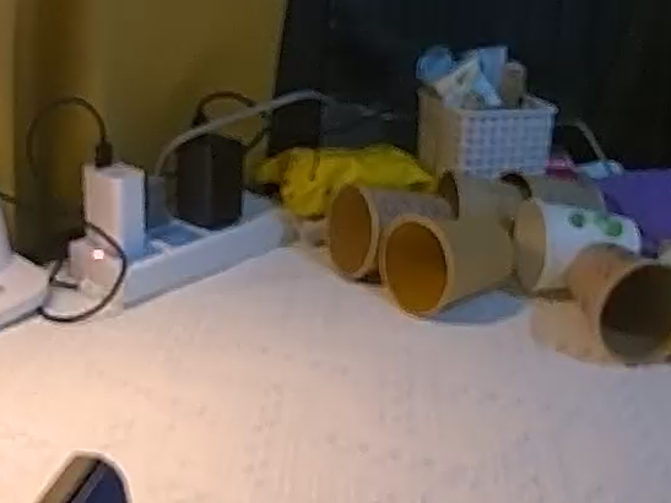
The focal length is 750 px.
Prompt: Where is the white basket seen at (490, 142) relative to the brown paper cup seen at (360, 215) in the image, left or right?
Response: right

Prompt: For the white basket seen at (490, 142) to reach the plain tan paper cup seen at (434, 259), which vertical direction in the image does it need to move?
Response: down

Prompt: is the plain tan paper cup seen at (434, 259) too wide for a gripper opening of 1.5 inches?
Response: yep

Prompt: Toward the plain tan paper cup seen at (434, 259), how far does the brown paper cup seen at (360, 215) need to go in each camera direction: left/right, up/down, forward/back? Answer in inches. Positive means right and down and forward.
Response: +2.2, +1.3, -1.2

